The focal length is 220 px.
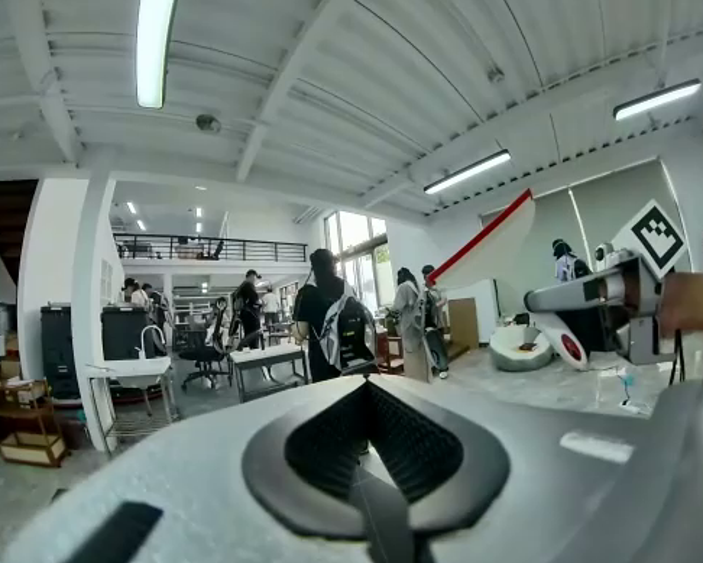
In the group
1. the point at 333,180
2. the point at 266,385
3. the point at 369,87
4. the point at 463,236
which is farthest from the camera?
the point at 463,236

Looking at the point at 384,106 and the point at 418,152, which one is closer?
the point at 384,106

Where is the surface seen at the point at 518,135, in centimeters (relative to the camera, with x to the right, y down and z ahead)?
(206.3, -181.0, 196.3)

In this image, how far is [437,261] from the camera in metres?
4.572

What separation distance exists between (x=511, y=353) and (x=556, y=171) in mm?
3061

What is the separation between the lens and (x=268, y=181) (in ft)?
8.226

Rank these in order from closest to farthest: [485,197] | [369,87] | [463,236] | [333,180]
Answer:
[369,87], [333,180], [485,197], [463,236]

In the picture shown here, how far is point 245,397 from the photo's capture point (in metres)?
1.996

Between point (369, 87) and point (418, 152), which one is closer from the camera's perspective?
point (369, 87)

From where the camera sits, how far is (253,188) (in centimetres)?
241.3

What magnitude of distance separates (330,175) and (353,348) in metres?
2.349

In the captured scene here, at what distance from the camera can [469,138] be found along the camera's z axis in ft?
6.433

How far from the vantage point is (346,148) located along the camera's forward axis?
224.7cm

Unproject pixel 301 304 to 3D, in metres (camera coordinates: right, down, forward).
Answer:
(-0.322, 0.151, 1.396)

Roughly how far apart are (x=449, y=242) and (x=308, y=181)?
3108 mm

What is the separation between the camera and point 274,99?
1.315 metres

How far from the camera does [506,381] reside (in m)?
2.186

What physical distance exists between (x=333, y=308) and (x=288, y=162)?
2.030 metres

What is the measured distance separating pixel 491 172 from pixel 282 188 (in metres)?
3.189

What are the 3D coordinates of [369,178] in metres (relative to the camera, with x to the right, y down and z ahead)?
(0.255, -1.492, 2.971)

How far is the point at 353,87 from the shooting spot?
1437mm

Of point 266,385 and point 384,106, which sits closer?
point 384,106

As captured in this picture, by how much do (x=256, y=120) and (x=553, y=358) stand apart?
4.443m
